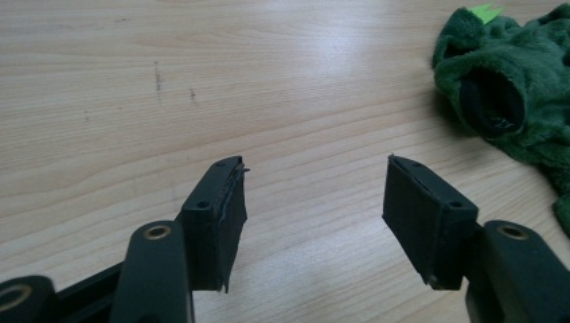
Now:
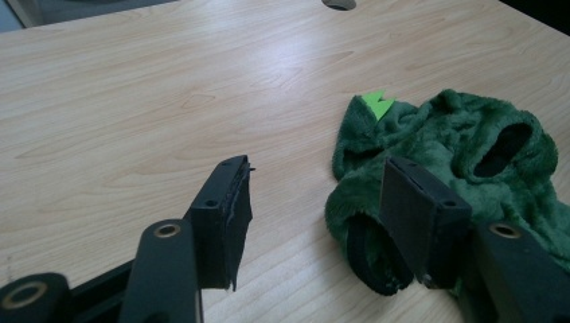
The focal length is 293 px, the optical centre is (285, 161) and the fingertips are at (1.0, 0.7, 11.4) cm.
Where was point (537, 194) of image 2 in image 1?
out of view
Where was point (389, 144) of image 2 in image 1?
[493, 44]
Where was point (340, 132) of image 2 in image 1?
[442, 34]
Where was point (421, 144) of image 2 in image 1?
[533, 38]
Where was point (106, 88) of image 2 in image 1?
out of view
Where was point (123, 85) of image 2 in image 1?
out of view
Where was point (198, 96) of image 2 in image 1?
out of view
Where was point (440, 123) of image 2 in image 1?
[556, 23]
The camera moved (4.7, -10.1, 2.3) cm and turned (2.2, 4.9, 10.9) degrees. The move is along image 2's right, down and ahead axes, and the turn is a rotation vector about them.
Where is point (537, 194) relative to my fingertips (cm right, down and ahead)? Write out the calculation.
In image 1: out of view, so can't triangulate
Estimated depth ≈ 20.3 cm
Right of the camera ≈ 17.7 cm
Down from the camera ≈ 2.3 cm
From the fingertips = (right, down, depth) − fingertips = (17.7, 2.3, 20.3) − (1.0, 0.7, 11.4) = (16.7, 1.6, 8.9) cm
Is that point where the fingertips would close? no
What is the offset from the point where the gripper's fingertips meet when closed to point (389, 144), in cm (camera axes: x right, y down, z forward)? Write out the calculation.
In image 1: (493, 44)
Lens distortion: small
With the camera's turn undone = (493, 44) rotated by (-2.2, -4.9, -10.9) degrees = (432, 30)
Disparity in y = 30 − 144 = -114 px
Pixels from centre = 30 − 161 = -131 px
Depth = (focal length × move down − pixels from centre × move ahead) / disparity = (293 × (-10.1) − (-131) × 2.3) / (-114) = (-2959.3 − (-301.3)) / (-114) = -2658 / (-114) = 23.3 cm
Right of the camera = (x − centre x) × depth / focal length = (389 − 285) × 23.3 / 293 = 8.3 cm
Down from the camera = (y − centre y) × depth / focal length = (144 − 161) × 23.3 / 293 = -1.4 cm
From the fingertips = (right, down, depth) − fingertips = (8.3, -1.4, 23.3) − (1.0, 0.7, 11.4) = (7.3, -2.1, 11.9) cm
Is that point where the fingertips would close? no
